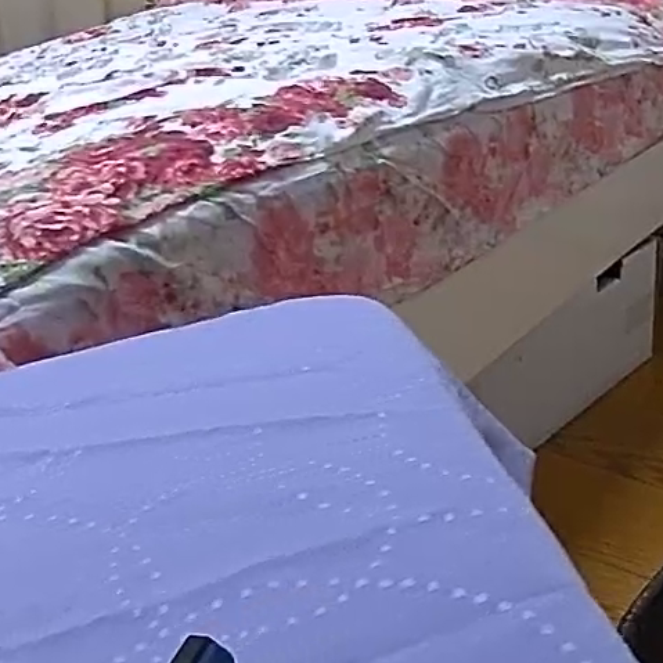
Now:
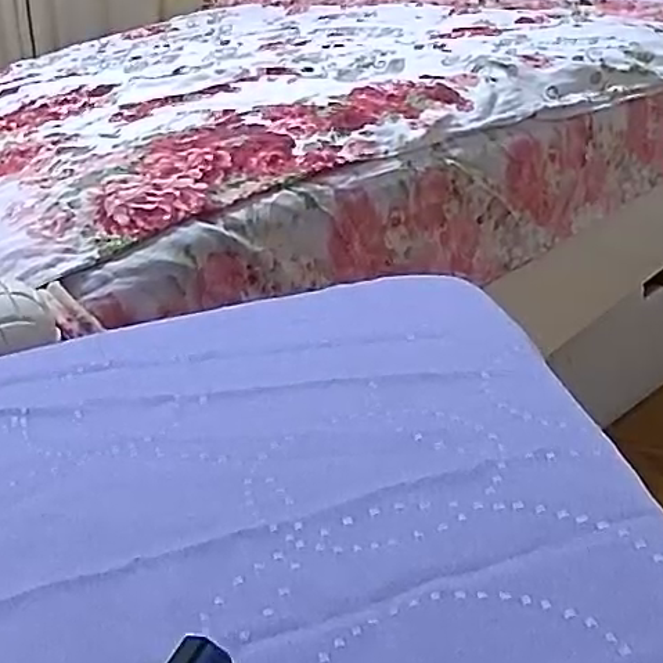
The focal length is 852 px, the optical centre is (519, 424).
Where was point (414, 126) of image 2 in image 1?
[342, 126]
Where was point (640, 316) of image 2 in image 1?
[593, 310]
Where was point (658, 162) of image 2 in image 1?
[607, 151]
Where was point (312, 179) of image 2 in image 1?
[231, 187]
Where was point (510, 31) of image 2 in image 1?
[451, 20]
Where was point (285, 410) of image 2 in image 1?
[163, 465]
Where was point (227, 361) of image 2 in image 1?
[109, 407]
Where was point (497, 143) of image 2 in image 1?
[432, 138]
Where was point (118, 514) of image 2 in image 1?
out of view
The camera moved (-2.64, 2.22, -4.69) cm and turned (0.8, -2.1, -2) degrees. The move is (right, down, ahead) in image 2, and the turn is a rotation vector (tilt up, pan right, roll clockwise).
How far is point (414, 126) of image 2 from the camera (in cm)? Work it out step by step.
Match in image 1: (342, 126)
Lens distortion: too large to triangulate
Depth by eye ≈ 85.6 cm
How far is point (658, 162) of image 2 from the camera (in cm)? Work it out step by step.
Match in image 1: (607, 151)
Lens distortion: too large to triangulate
Depth by eye ≈ 125.8 cm
